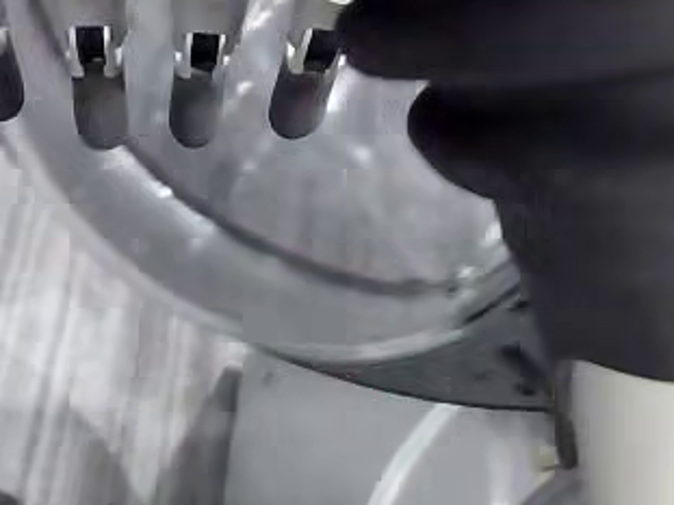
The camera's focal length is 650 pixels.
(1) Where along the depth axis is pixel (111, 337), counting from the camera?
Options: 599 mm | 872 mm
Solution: 599 mm
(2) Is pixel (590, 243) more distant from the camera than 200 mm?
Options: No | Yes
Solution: No
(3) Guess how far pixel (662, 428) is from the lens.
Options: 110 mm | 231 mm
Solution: 110 mm
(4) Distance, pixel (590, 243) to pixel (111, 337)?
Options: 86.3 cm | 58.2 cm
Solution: 58.2 cm
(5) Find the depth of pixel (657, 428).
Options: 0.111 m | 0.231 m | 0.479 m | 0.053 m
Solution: 0.111 m
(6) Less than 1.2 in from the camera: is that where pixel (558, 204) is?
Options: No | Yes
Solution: No
